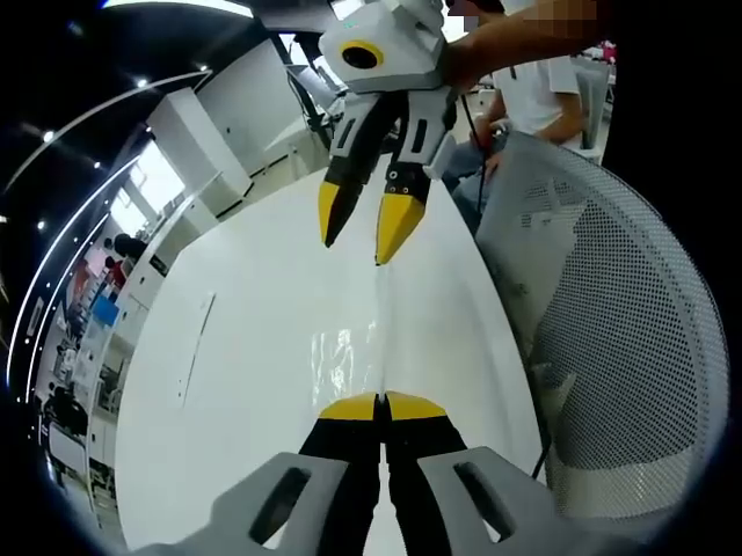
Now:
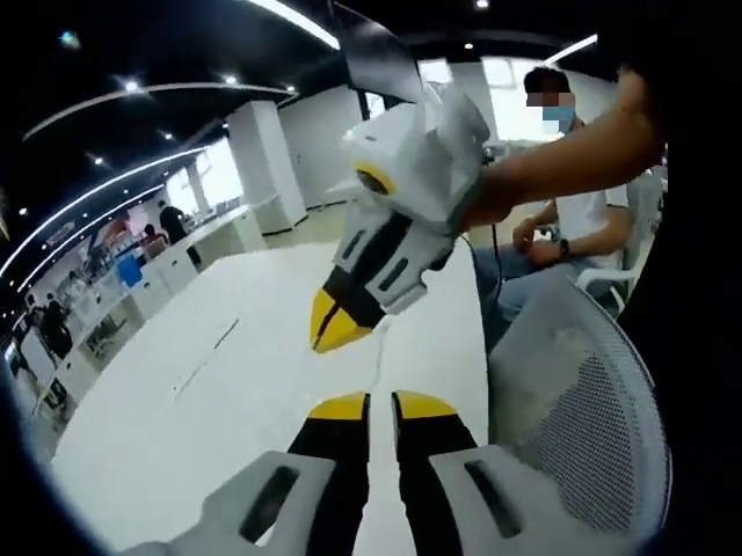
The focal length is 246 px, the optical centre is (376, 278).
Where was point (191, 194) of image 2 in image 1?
[136, 209]
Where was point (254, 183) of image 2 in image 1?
[192, 171]
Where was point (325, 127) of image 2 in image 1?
[247, 93]
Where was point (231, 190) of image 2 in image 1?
[172, 189]
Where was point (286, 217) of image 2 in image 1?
[233, 190]
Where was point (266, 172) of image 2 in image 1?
[200, 155]
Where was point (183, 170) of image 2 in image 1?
[122, 190]
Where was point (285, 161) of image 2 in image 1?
[217, 138]
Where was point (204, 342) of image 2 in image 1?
[190, 331]
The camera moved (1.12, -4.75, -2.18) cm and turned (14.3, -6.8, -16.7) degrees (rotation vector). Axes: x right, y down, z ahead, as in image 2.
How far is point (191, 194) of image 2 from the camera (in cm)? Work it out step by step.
In image 1: (136, 209)
Lens distortion: too large to triangulate
Depth ≈ 445.8 cm
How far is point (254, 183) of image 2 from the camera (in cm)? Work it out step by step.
In image 1: (192, 171)
Lens distortion: too large to triangulate
Depth ≈ 392.5 cm
